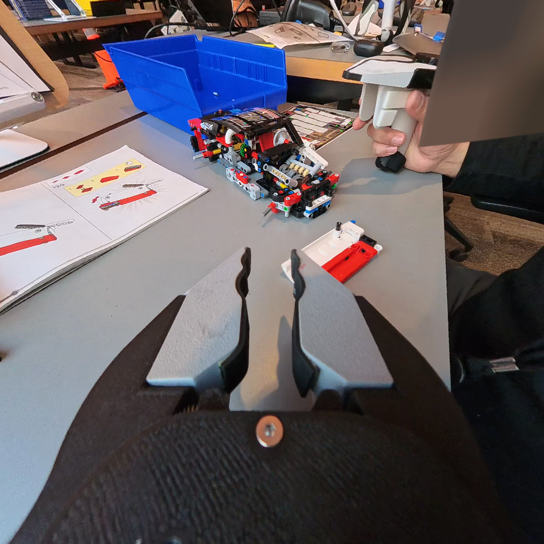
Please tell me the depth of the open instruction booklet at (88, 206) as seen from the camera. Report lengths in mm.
Depth: 284 mm.

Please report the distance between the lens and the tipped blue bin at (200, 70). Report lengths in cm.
Its depth is about 56.6 cm.

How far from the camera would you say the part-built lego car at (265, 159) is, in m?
It's roughly 0.267 m from the lens.

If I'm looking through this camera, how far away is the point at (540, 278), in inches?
Roughly 7.5 in.

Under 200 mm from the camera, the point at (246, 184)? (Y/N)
N

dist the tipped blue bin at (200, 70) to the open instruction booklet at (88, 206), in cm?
That's roughly 50.7 cm.

